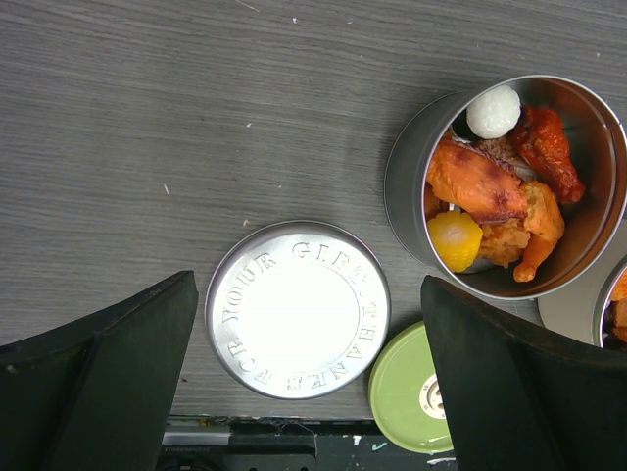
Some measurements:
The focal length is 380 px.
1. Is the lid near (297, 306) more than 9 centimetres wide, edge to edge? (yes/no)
yes
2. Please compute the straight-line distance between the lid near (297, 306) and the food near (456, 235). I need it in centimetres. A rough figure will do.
12 centimetres
